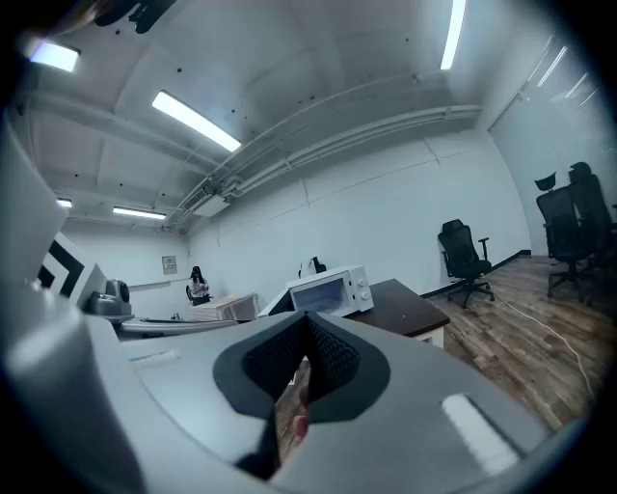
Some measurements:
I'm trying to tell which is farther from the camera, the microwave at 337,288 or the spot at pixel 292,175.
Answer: the spot at pixel 292,175
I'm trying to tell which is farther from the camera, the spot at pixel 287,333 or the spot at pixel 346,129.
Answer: the spot at pixel 346,129
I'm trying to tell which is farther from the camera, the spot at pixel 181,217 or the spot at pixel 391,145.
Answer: the spot at pixel 181,217
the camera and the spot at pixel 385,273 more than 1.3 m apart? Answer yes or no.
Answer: yes
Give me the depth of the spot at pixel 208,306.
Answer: 2.34 m
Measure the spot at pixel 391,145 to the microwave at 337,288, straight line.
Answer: 2.77 m
